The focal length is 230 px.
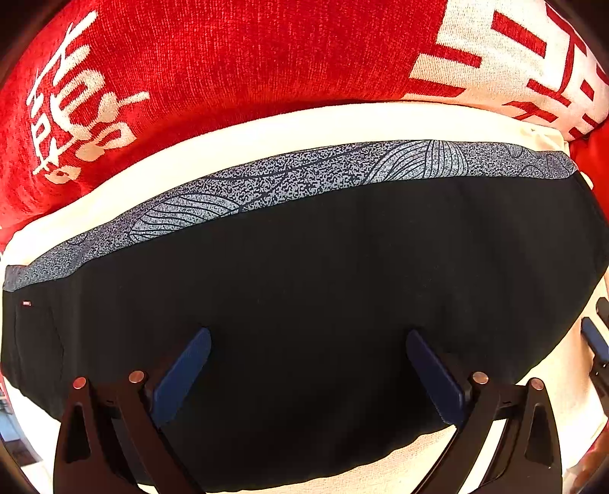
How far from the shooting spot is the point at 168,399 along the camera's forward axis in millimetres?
65

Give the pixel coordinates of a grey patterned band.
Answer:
(305,171)

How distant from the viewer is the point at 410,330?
11.0cm

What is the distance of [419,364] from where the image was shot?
9.3 cm

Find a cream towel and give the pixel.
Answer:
(267,129)

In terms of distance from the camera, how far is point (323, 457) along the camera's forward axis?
0.10 metres

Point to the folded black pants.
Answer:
[305,285]
